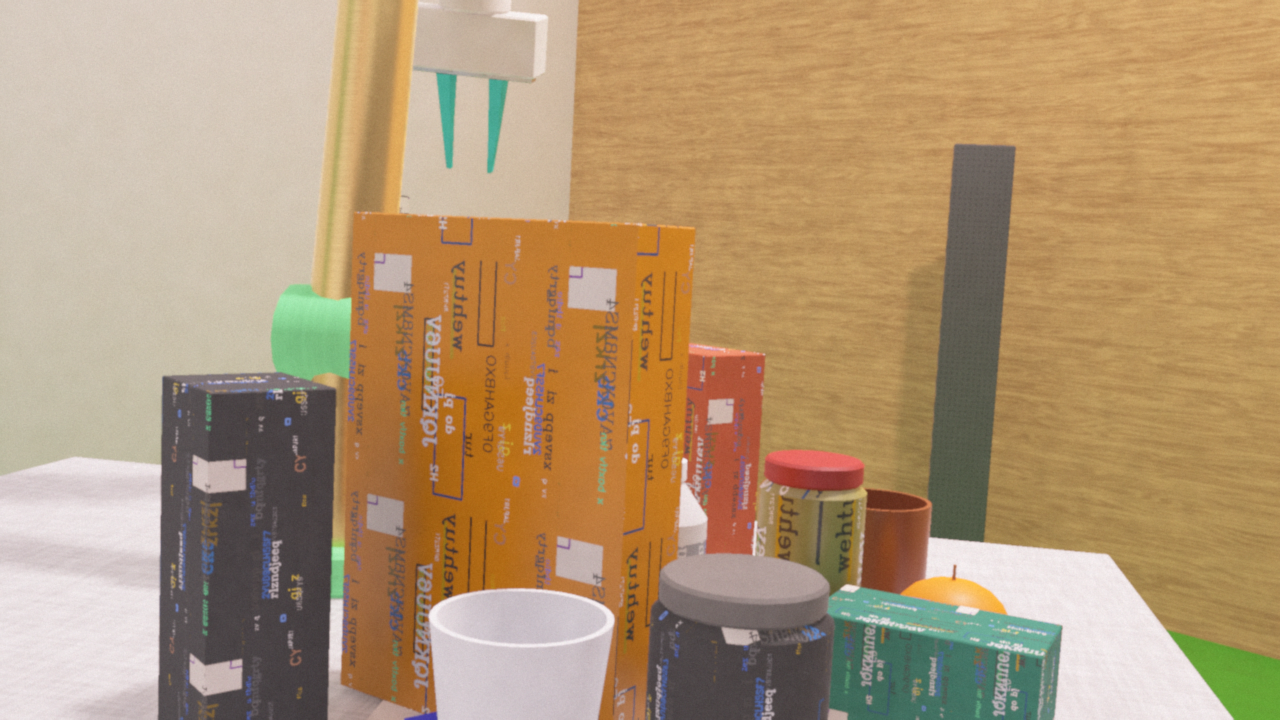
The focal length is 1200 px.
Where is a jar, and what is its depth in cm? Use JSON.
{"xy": [739, 641], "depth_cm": 54.3}
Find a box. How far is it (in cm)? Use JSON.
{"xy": [510, 431], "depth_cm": 64.9}
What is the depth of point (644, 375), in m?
0.614
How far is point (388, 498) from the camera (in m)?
0.704
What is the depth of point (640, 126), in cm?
447.8
